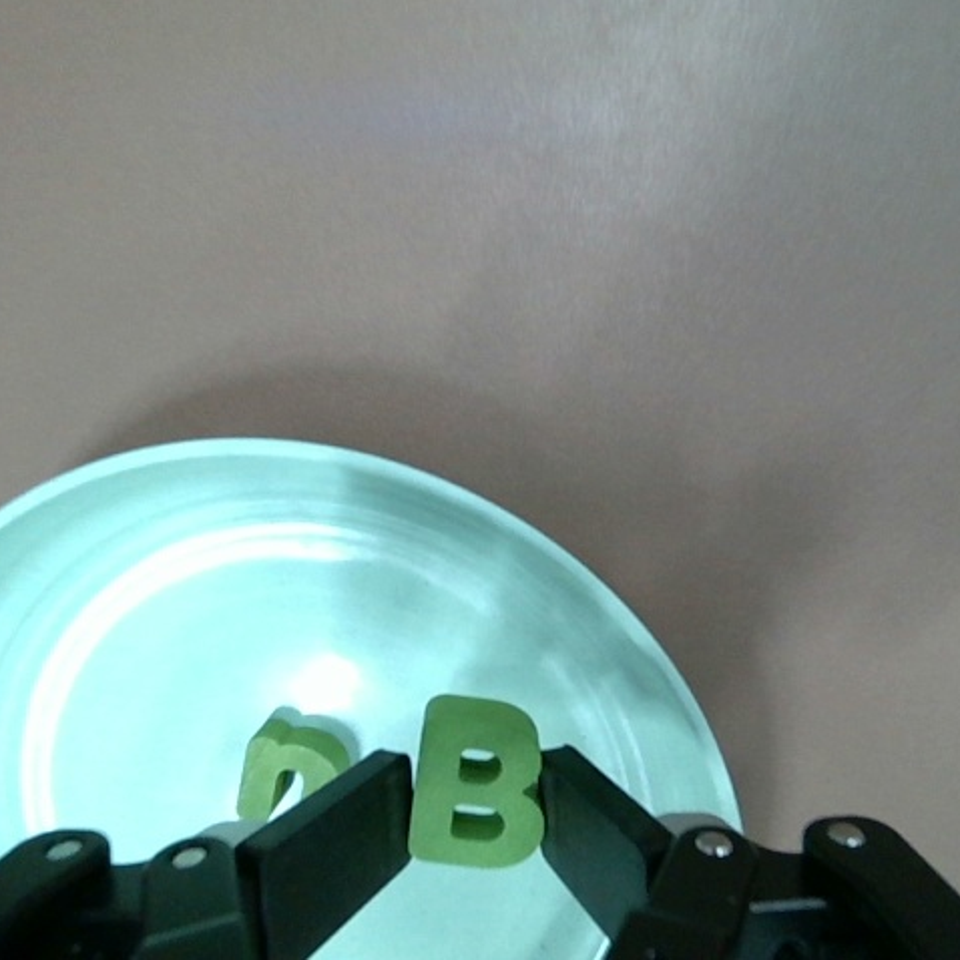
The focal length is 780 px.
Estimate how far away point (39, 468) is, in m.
0.175
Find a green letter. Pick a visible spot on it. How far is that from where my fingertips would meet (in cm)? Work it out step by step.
Where the fingertips would meet: at (478, 764), depth ≈ 16.4 cm
Green letter: at (476, 814), depth ≈ 14.2 cm
Ahead = object depth - fingertip depth = 14.2 - 16.4 = -2.2 cm
Right of the fingertips ≈ 0.1 cm
Down from the fingertips ≈ 0.1 cm
Distance = √(ahead² + right² + down²) = √((-2.2)² + 0.1² + 0.1²) = 2.2 cm
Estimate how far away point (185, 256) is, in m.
0.164
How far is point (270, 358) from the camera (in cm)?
16.6
